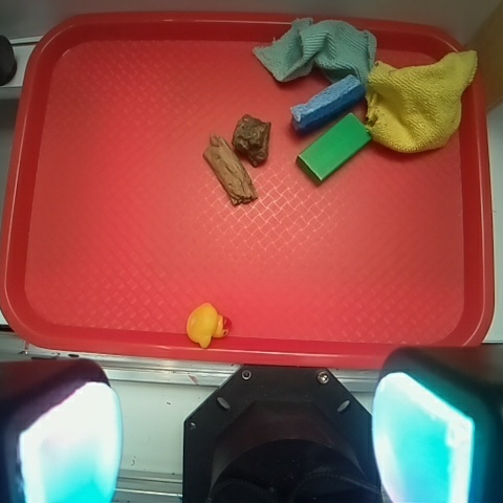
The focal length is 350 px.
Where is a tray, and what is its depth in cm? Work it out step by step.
Pixel: (125, 210)
Edges: (9, 179), (489, 198)
Apparent span = sqrt((489 - 9)**2 + (198 - 179)**2) = 480 px
Real span ~ 42.0 cm
Depth = focal length * real span / apparent span = 350 * 42.0 / 480 = 30.6 cm
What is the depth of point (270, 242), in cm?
29.5
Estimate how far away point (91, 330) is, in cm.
29.1
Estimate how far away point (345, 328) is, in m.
0.288
